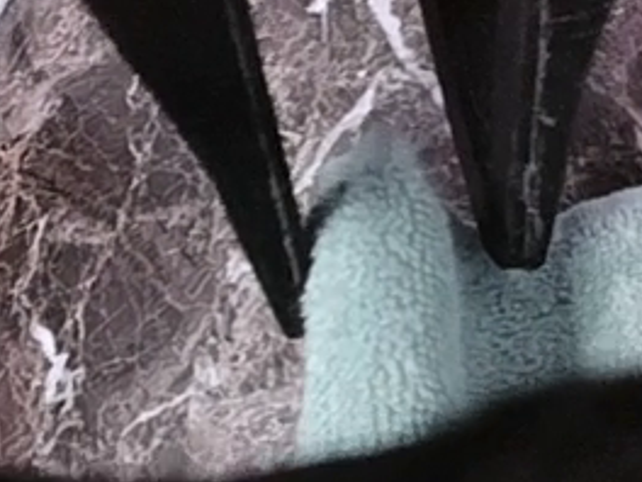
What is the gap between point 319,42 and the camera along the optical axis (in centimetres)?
21.2

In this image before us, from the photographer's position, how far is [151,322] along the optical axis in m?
0.188

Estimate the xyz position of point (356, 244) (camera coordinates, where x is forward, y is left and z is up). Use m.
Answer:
(0.116, -0.005, -0.001)

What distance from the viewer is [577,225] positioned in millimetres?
142

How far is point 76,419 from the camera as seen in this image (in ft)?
0.602

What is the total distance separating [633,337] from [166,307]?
105mm

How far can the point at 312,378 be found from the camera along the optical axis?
111mm

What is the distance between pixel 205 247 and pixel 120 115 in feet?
0.216

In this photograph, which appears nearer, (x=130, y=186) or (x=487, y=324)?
(x=487, y=324)

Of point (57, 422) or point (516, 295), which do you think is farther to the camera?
point (57, 422)

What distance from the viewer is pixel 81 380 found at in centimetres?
18.9

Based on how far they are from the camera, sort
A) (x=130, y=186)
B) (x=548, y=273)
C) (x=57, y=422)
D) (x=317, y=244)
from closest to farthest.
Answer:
(x=317, y=244) → (x=548, y=273) → (x=57, y=422) → (x=130, y=186)

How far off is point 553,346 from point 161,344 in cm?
9.0

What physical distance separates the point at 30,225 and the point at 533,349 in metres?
0.155

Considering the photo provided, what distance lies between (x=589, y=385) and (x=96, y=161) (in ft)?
0.511

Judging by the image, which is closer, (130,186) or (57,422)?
(57,422)

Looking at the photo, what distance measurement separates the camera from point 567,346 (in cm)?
13.0

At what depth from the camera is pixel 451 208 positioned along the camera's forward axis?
0.166m

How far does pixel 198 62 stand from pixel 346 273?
3.7 centimetres

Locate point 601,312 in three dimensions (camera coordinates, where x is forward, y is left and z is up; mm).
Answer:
(132, -46, -11)

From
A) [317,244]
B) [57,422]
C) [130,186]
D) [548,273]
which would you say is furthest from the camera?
[130,186]

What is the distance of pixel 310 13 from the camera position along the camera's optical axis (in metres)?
0.220

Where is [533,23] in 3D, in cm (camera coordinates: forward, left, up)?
(10.1, -2.7, 2.8)
